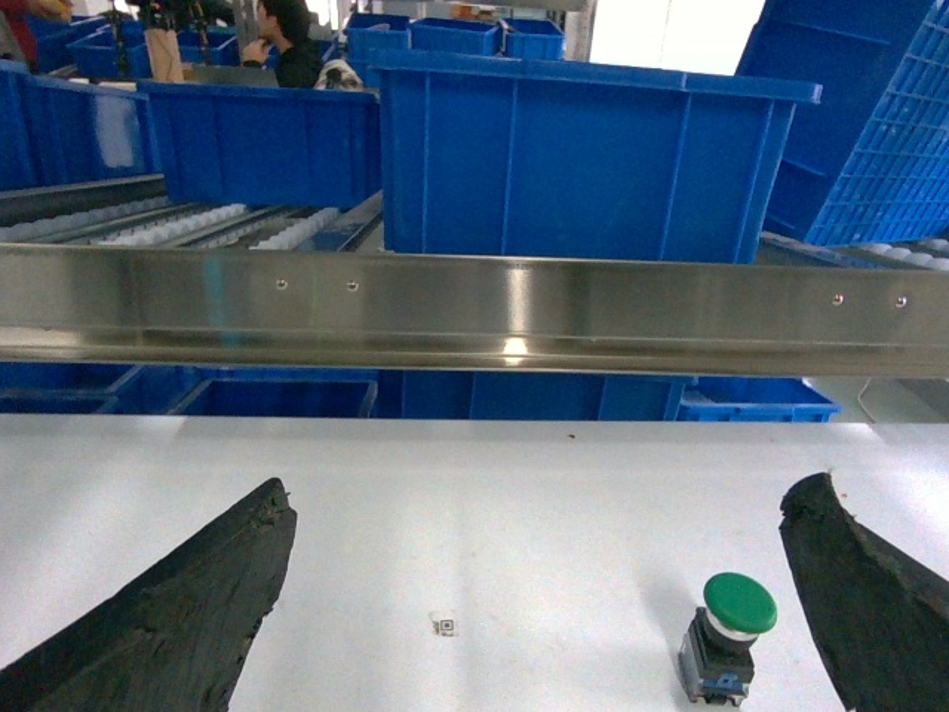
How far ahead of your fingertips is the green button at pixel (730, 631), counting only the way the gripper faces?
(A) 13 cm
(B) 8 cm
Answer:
(A) 13 cm
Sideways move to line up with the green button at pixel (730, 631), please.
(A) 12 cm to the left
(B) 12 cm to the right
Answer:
(B) 12 cm to the right
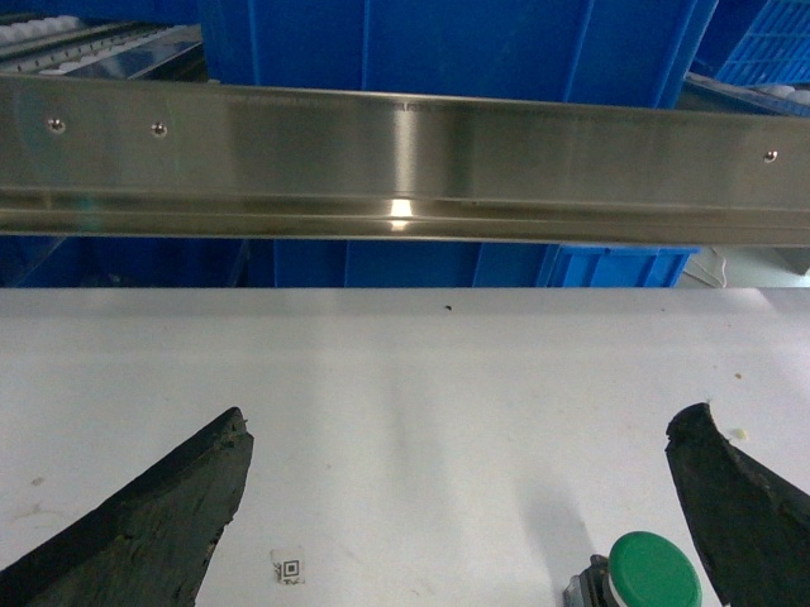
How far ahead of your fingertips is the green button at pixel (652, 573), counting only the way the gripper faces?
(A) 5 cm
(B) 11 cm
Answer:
(A) 5 cm
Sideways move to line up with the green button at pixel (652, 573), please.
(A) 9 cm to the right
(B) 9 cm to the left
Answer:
(A) 9 cm to the right
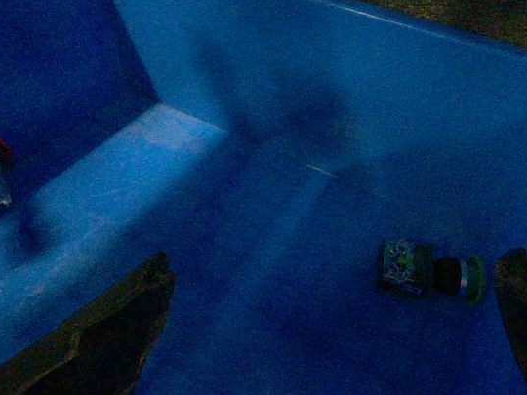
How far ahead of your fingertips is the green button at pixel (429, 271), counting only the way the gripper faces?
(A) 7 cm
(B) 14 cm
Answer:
(B) 14 cm
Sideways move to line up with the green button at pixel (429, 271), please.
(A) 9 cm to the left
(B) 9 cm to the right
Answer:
(B) 9 cm to the right
